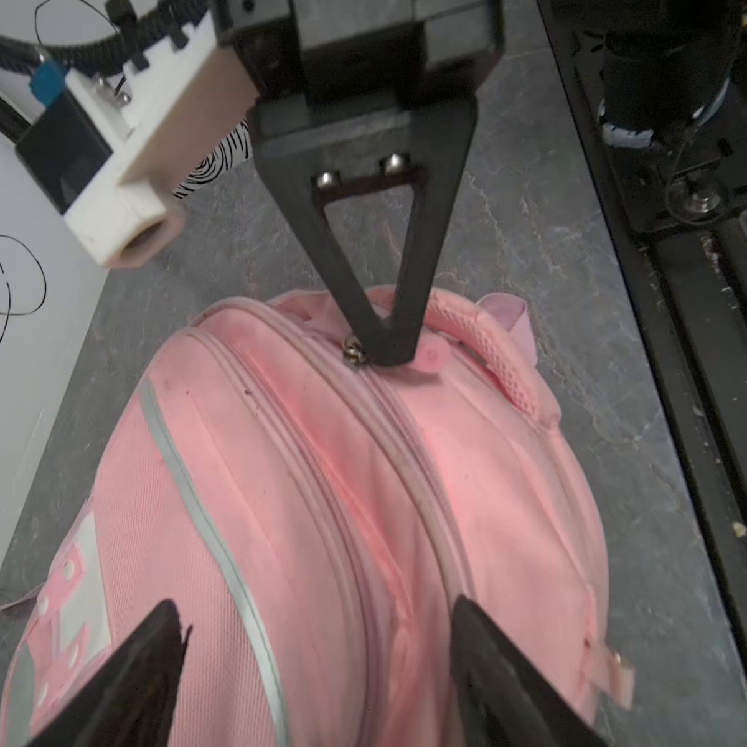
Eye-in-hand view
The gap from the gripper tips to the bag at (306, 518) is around 0.047 m.
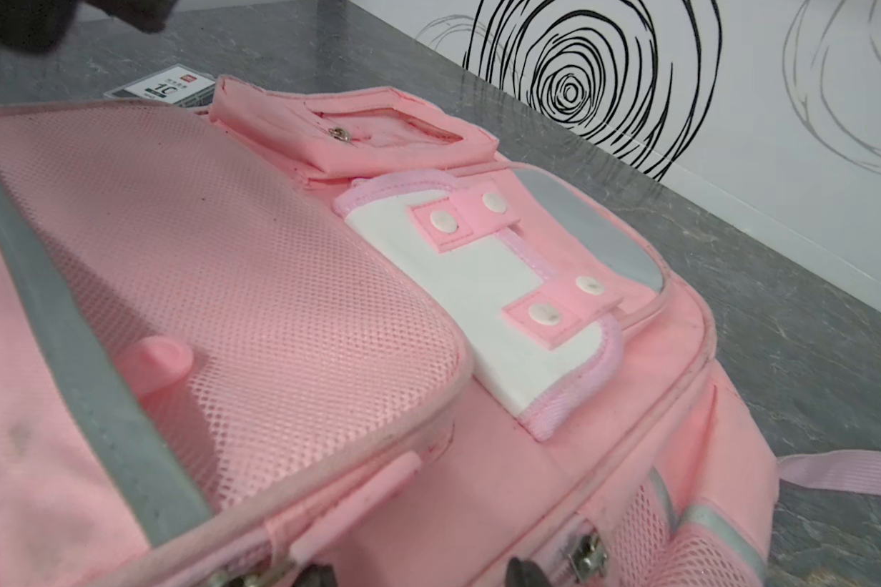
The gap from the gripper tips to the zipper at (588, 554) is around 0.062 m.
